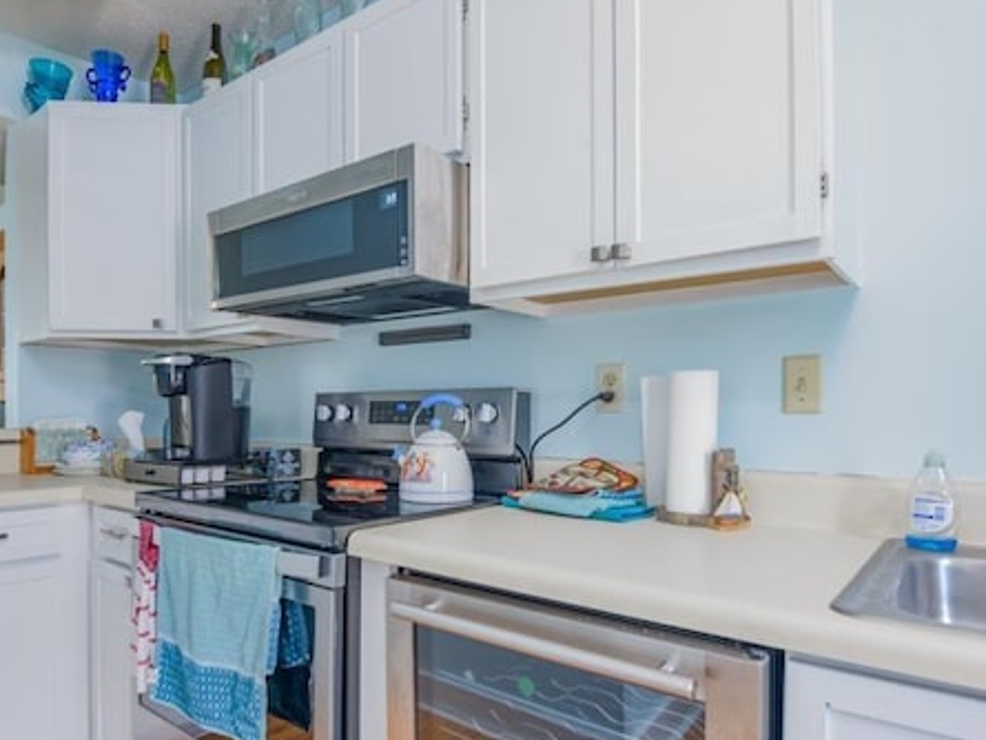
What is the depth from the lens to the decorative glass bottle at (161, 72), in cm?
238.3
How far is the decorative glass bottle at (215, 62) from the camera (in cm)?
227.9
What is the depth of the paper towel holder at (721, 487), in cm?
130.8
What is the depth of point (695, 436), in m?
1.32
